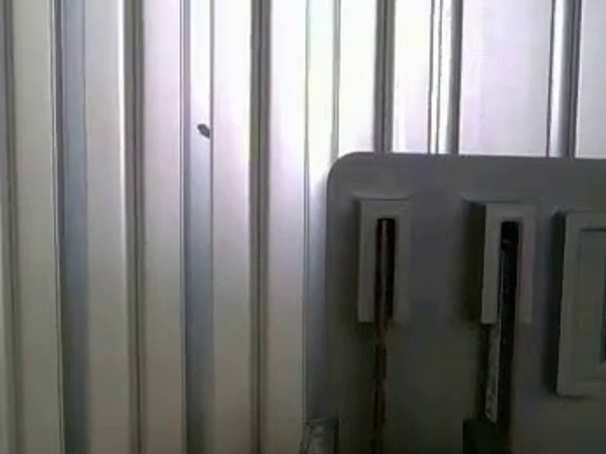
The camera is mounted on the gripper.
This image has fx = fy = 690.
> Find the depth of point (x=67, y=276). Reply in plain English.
Point (x=67, y=276) is at a depth of 23.0 cm.
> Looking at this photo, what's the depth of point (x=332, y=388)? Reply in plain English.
The z-distance from the camera to point (x=332, y=388) is 22.4 cm.
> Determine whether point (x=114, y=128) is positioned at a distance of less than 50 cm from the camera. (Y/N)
Y
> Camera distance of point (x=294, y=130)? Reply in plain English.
The estimated depth of point (x=294, y=130) from the camera is 22.5 cm.
